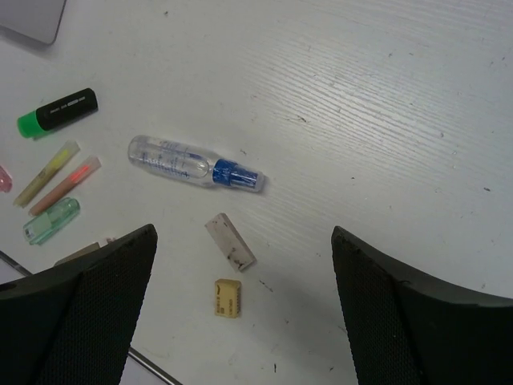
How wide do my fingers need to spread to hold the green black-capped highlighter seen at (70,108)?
2.7 centimeters wide.
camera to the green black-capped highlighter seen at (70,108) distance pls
I'd say 34.0 centimeters.
